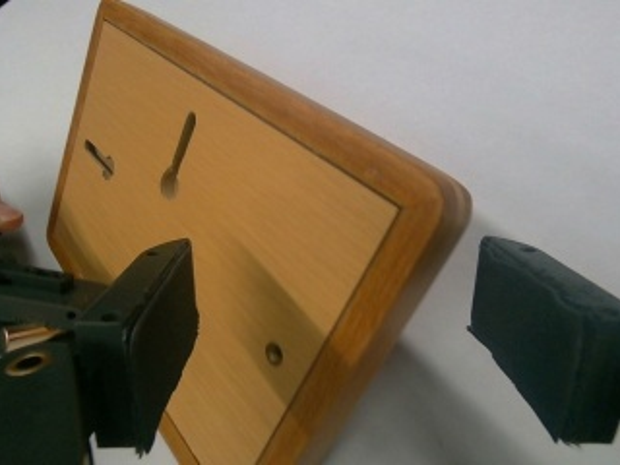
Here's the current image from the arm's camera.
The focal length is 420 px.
[INFO] the spot at column 413, row 35 depth (from camera) (centimeters): 21.5
[INFO] the spot at column 380, row 66 depth (from camera) (centimeters): 21.3
[INFO] depth difference (the spot at column 396, row 66 farther than the spot at column 462, row 169) (centimeters): 3.6
[INFO] camera range to the spot at column 200, row 254 (centimeters): 13.4
[INFO] the spot at column 372, row 400 distance from lens (centimeters): 14.5
[INFO] measured depth of the spot at column 6, row 154 (centimeters): 28.4
